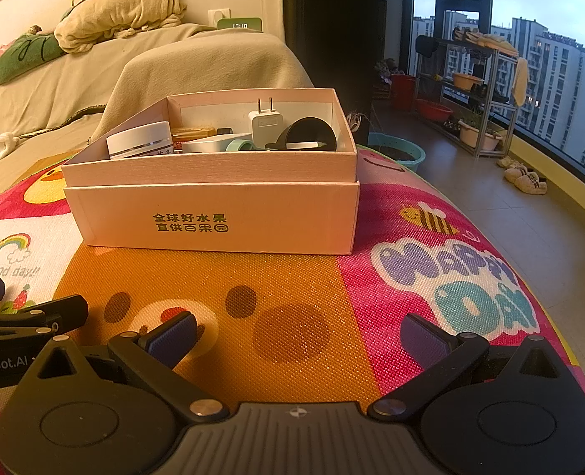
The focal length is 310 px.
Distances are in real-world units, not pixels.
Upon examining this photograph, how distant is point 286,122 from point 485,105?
1.92 metres

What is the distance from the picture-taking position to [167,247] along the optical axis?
200 mm

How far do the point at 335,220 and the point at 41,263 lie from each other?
0.757ft

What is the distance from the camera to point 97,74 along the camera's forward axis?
0.83 meters

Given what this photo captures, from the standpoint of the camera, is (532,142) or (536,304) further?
(532,142)

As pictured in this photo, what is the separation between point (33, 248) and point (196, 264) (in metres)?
0.17

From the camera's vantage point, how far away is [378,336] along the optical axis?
0.15m

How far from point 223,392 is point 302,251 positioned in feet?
0.33

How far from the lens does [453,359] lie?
71 millimetres

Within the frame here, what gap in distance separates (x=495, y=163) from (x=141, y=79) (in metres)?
2.09

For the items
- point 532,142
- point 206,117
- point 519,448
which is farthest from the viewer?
point 532,142

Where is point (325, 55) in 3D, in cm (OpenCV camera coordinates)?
(9.4, -52.7, 78.8)

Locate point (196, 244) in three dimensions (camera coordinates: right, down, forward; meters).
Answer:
(-0.062, 0.005, 0.197)

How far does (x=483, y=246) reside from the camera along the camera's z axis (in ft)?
0.76

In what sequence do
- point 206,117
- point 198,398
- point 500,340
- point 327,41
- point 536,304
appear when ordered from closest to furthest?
point 198,398 → point 500,340 → point 536,304 → point 206,117 → point 327,41

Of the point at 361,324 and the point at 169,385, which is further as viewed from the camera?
the point at 361,324

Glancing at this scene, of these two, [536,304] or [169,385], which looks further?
[536,304]

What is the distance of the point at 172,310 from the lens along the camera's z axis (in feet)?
0.54

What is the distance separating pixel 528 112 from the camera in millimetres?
1672

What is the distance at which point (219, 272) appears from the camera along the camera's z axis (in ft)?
0.61

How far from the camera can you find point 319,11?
2.228 feet

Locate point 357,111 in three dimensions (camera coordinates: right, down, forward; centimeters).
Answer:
(22.7, -44.2, 101.7)

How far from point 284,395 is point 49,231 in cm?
25.4
